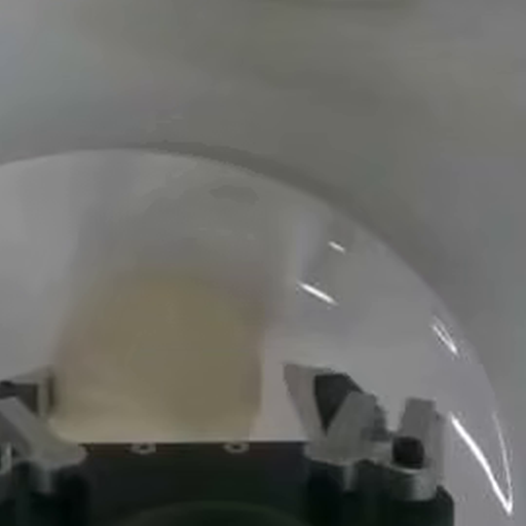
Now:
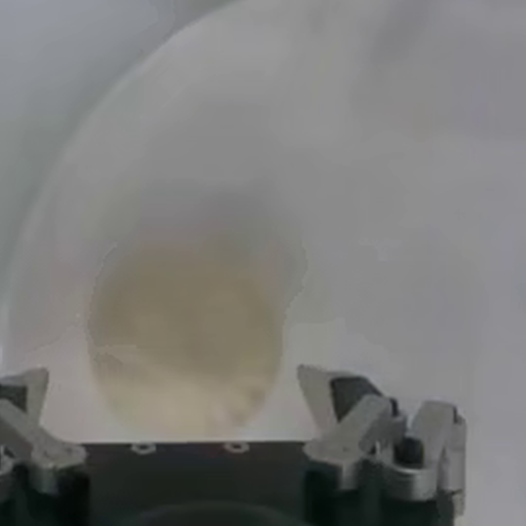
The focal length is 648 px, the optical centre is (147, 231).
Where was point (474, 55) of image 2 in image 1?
[222, 241]
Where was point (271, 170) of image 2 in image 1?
out of view
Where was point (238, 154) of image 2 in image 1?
out of view
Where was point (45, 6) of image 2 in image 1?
out of view
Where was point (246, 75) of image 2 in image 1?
out of view
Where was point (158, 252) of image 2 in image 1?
out of view
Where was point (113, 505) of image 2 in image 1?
on the gripper
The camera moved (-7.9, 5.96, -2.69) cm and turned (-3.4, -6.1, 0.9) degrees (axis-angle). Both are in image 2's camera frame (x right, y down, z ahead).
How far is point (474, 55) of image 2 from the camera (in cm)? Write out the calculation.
In image 1: (222, 241)
Lens distortion: small
Without the rotation = (222, 241) rotated by (3.4, 6.1, -0.9) degrees = (293, 201)
Parallax in x = 293 − 474 = -181 px
Pixels from centre = 293 − 147 = 146 px
Depth = (focal length × move right − pixels from centre × move ahead) / parallax = (648 × (-7.9) − 146 × (-2.69)) / (-181) = (-5119.2 − (-392.74)) / (-181) = -4726.46 / (-181) = 26.1 cm
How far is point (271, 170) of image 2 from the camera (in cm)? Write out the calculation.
In image 1: out of view, so can't triangulate
Estimated depth ≈ 26.6 cm
